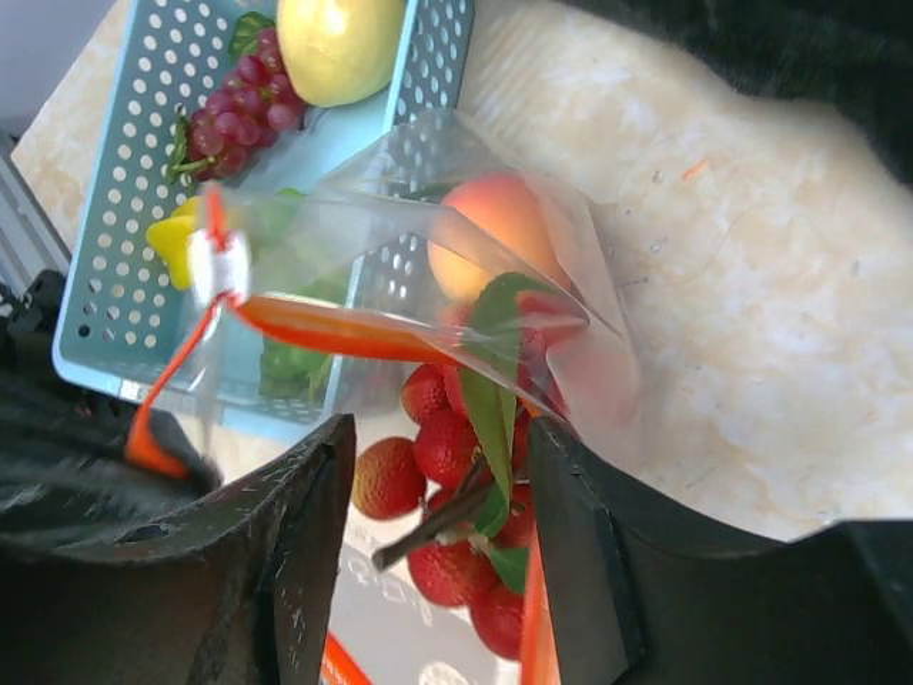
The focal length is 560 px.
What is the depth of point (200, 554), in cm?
6.1
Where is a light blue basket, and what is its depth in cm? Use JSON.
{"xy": [119, 336], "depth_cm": 37.3}
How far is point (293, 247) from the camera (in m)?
0.13
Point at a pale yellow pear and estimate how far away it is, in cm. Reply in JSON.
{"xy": [337, 43], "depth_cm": 31.6}
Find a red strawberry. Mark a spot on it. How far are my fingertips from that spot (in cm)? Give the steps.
Where the fingertips would meet: pixel (442, 423), depth ≈ 14.9 cm
Red strawberry: pixel (388, 485), depth ≈ 23.3 cm
Forward = object depth - fingertip depth = 23.3 - 14.9 = 8.4 cm
Right of the fingertips ≈ -2.4 cm
Down from the fingertips ≈ 3.8 cm
Straight-line distance = sqrt(forward^2 + right^2 + down^2) = sqrt(8.4^2 + (-2.4)^2 + 3.8^2) = 9.5 cm
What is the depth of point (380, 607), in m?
0.33
